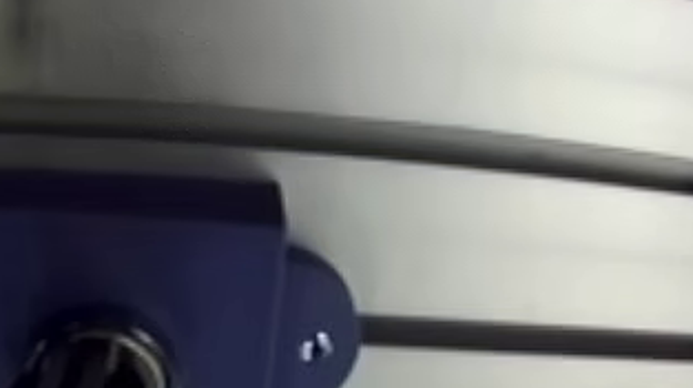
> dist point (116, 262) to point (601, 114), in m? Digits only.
0.12
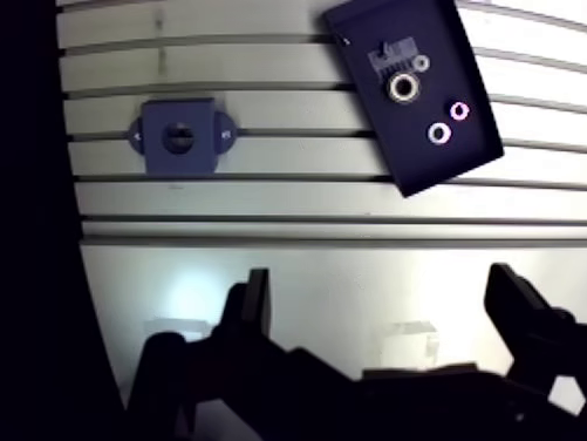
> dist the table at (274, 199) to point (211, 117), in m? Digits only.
0.12
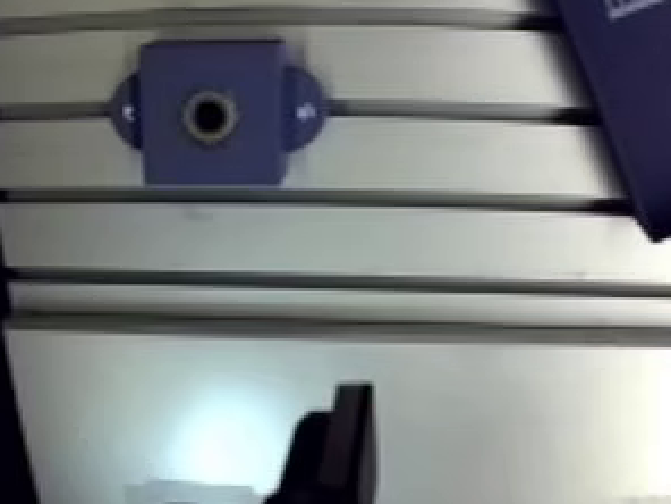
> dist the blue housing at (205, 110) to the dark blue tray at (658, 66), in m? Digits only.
0.24
